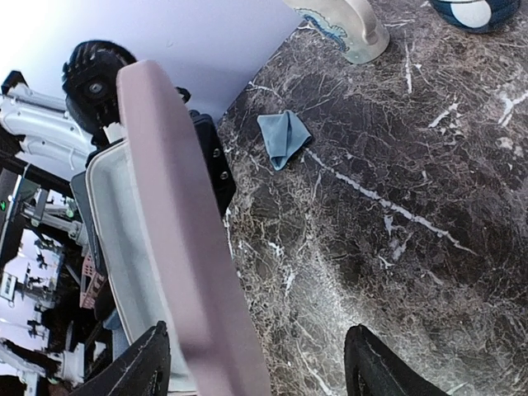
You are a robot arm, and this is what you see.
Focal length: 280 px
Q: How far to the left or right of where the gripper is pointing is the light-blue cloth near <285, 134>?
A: 3.8 cm right
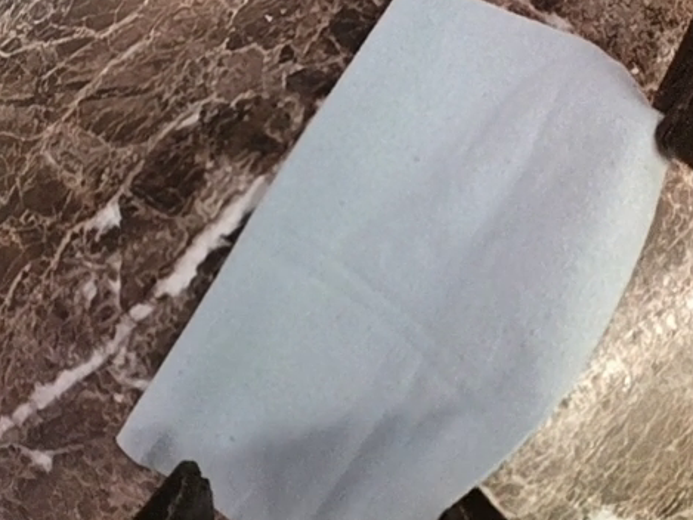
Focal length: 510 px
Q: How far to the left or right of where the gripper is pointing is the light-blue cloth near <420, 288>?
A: 2.2 cm right
